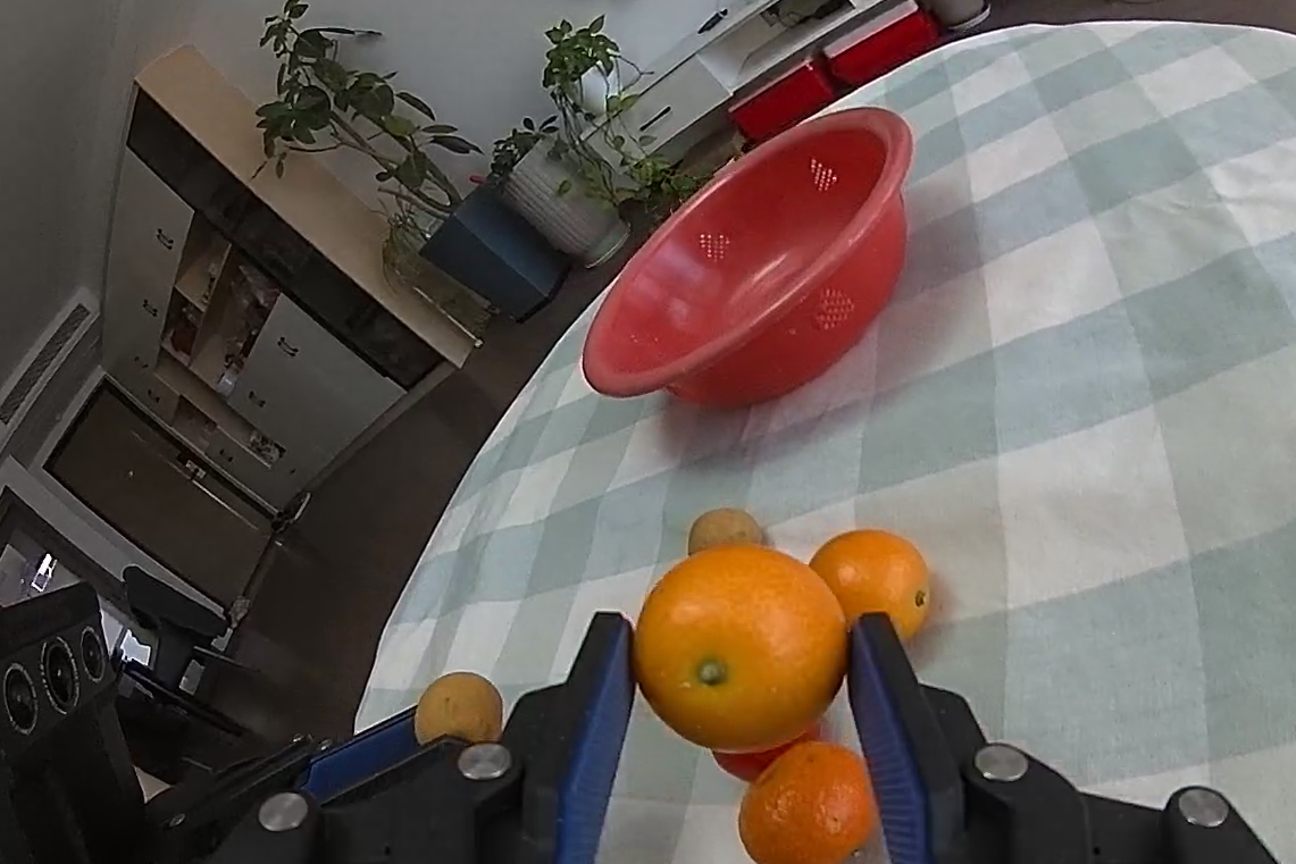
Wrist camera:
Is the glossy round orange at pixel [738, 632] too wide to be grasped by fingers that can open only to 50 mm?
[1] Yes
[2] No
2
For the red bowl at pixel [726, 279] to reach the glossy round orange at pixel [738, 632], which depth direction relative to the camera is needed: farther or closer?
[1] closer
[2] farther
1
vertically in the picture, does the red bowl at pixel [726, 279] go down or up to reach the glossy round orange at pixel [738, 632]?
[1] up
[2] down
2
